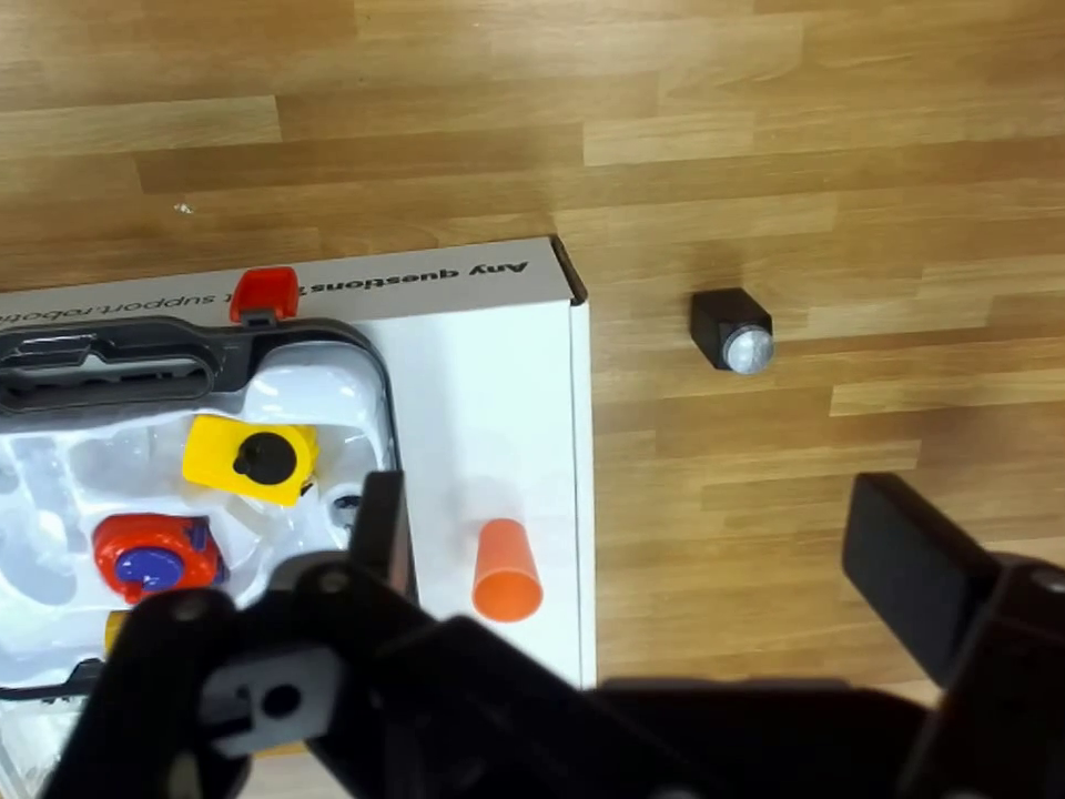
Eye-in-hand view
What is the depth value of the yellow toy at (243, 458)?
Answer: roughly 40.3 centimeters
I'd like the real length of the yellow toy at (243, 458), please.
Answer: roughly 6.3 centimeters
